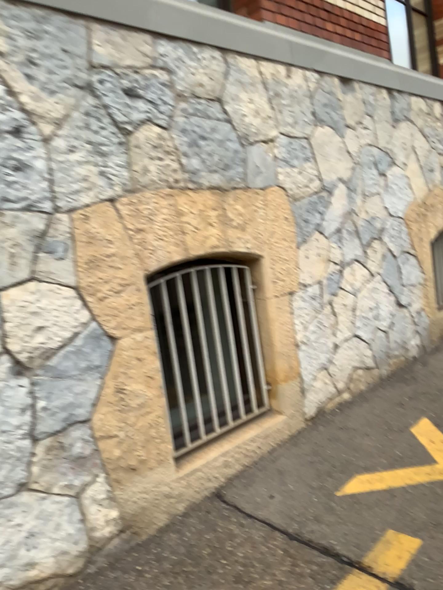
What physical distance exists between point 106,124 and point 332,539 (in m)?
2.05

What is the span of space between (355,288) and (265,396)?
114 cm

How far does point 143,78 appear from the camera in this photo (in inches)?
92.2

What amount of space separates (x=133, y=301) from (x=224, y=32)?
1601 mm

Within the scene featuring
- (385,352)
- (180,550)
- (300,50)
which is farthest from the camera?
(385,352)

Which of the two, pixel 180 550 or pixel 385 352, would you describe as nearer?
pixel 180 550

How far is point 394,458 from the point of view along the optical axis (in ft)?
8.46

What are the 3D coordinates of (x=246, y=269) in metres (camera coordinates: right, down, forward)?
(0.16, -0.11, 2.93)

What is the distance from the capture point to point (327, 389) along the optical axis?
3348 millimetres

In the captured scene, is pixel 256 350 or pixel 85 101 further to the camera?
pixel 256 350

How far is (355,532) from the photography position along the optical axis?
6.72ft

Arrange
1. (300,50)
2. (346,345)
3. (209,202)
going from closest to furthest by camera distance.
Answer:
(209,202) → (300,50) → (346,345)

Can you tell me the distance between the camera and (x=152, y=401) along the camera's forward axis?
2.31 meters

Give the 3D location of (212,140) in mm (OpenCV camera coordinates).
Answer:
(-45, -808, 2646)

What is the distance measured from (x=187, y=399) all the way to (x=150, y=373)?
1.19 ft

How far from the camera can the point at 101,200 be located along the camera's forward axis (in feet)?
7.13

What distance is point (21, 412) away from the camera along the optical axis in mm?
1883

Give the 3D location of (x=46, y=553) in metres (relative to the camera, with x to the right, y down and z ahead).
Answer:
(-0.69, 1.05, 1.92)

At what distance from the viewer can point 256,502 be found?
2350 millimetres

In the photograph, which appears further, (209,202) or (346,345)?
(346,345)

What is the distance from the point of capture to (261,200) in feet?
9.53

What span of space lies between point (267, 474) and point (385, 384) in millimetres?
1508

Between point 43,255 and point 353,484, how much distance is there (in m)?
1.59
